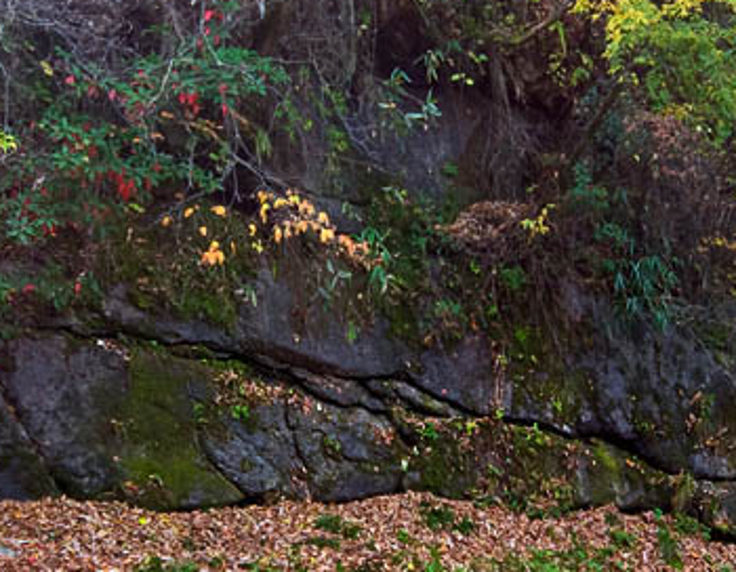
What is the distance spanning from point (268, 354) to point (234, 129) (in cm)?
210

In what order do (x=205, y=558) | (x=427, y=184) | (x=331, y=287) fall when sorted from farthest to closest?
(x=427, y=184), (x=331, y=287), (x=205, y=558)

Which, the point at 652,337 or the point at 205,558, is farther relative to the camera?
the point at 652,337

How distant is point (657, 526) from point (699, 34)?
454 centimetres

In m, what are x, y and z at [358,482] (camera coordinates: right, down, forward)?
(-0.09, 1.79, 10.17)

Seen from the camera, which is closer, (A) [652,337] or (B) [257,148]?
(B) [257,148]

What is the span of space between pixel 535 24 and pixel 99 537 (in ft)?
23.0

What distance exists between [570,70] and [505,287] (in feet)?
8.14

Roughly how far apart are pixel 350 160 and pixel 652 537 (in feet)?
15.4

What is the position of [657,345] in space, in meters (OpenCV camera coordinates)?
(2.99, 0.65, 12.23)

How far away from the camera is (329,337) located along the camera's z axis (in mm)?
10671

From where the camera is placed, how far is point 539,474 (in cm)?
1110

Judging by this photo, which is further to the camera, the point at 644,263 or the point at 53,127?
the point at 644,263

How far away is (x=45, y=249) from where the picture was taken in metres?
9.50

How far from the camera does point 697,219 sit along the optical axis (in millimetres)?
12486

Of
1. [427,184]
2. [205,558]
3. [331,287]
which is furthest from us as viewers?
[427,184]

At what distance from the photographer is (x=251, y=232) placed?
34.3 ft

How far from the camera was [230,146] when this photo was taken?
32.1 feet

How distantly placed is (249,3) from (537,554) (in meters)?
5.51

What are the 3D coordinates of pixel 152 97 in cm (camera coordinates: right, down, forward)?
(-163, -141, 847)

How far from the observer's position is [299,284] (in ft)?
35.0

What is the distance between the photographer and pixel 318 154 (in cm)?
1136

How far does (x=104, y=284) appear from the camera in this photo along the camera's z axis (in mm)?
9776
